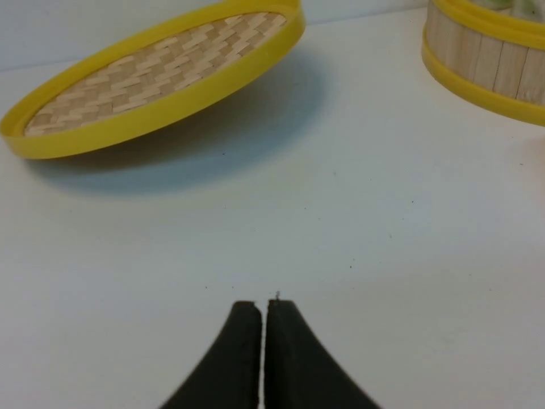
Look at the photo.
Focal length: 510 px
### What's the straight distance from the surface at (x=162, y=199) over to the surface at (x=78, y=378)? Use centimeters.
~14 cm

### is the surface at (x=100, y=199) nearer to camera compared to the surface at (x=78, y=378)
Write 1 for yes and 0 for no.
0

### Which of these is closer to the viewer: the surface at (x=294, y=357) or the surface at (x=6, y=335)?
The surface at (x=294, y=357)

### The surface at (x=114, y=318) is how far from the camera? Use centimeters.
~29 cm

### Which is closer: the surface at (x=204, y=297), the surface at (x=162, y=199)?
The surface at (x=204, y=297)

